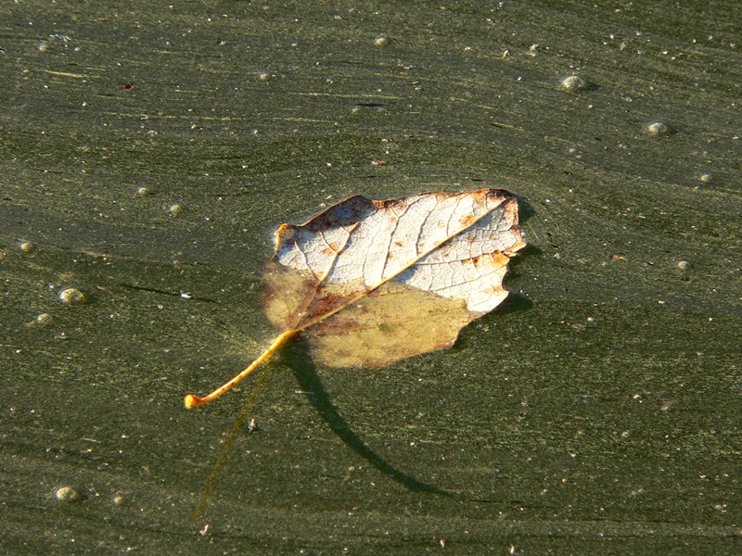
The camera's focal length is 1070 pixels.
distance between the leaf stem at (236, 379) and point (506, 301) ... 6cm.
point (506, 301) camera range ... 25cm.
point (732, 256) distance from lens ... 25cm.
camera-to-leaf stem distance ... 23cm.
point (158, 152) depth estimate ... 26cm.
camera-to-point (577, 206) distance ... 26cm.
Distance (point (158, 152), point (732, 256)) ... 14cm.
